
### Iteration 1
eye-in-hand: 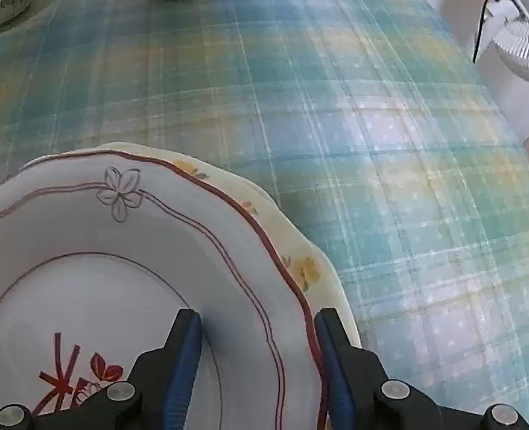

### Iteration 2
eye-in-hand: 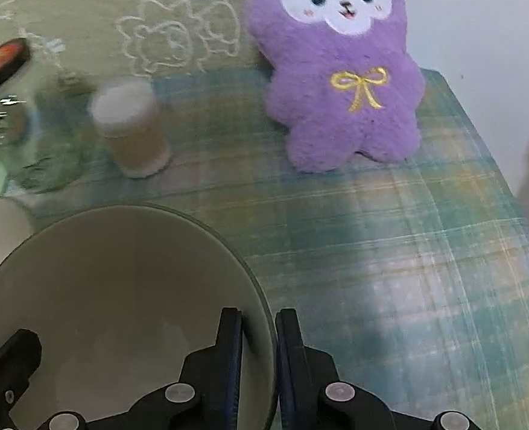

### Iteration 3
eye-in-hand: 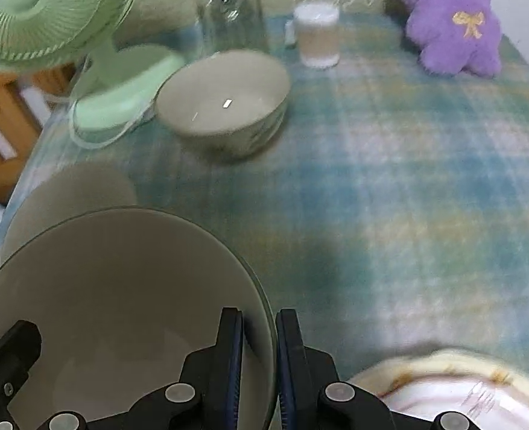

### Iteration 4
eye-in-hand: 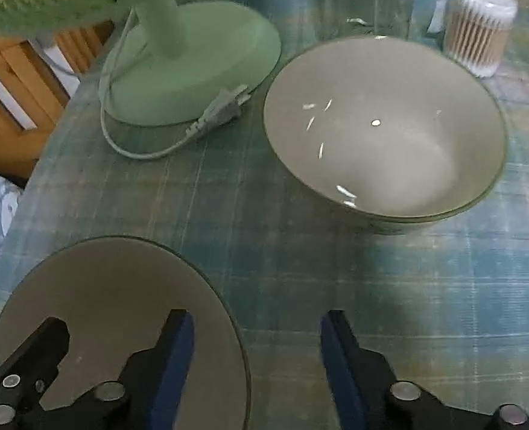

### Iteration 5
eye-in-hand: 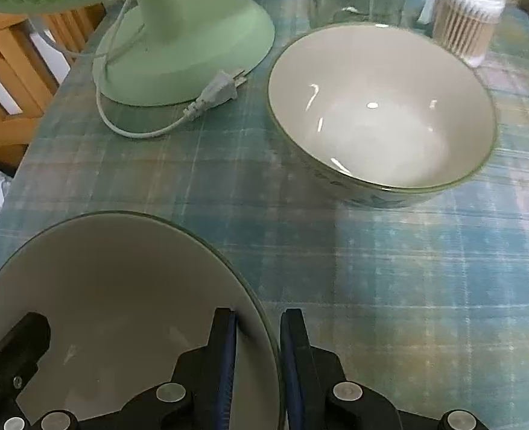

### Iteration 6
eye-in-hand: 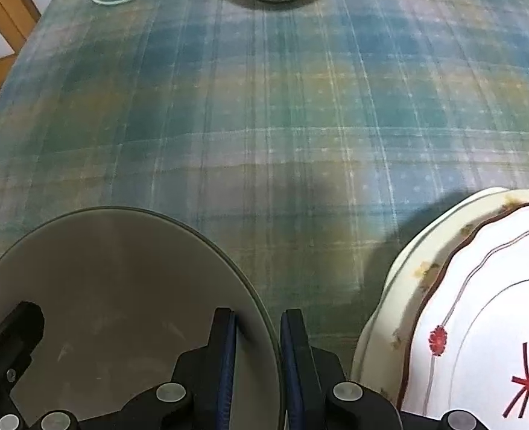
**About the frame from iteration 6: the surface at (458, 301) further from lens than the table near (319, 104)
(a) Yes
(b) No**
(b)

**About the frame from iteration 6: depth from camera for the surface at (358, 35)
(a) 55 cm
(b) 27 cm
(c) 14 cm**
(b)

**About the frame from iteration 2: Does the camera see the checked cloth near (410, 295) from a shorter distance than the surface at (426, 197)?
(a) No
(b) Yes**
(b)

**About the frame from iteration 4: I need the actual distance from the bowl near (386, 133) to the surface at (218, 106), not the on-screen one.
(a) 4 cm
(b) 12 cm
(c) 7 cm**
(b)

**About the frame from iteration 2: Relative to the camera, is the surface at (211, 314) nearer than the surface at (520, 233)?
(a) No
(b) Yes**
(b)

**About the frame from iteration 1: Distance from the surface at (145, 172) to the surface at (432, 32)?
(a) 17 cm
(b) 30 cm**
(b)

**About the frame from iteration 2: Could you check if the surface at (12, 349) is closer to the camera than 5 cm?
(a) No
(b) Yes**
(a)

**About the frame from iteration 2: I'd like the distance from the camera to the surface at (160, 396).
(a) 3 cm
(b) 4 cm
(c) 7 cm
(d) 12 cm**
(c)

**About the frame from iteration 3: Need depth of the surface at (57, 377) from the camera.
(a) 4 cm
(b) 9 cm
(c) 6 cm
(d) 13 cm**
(d)

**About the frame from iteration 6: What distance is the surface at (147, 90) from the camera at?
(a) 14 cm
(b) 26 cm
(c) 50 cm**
(b)

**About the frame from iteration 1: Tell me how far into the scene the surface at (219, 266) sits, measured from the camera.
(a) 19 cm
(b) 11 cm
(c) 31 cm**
(b)

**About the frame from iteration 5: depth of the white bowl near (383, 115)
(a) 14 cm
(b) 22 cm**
(b)

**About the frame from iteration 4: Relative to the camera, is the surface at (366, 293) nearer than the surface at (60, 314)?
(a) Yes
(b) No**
(b)

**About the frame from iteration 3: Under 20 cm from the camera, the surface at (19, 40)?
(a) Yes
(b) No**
(b)

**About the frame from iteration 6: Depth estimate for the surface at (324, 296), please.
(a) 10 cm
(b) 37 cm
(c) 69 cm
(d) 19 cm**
(d)

